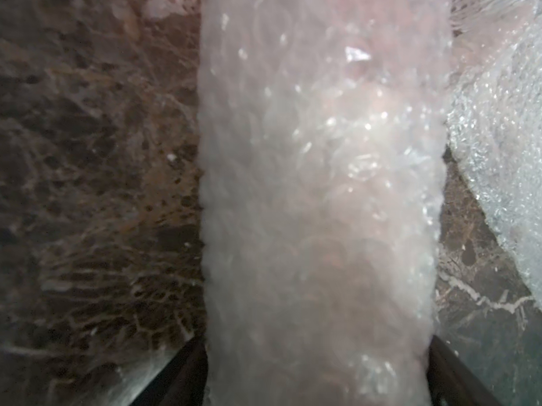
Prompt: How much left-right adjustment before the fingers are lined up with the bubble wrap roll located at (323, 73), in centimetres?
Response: 0.3cm to the right

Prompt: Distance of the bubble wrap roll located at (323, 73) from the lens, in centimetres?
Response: 6.7cm

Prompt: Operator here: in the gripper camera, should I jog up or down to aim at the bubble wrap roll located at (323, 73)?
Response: up

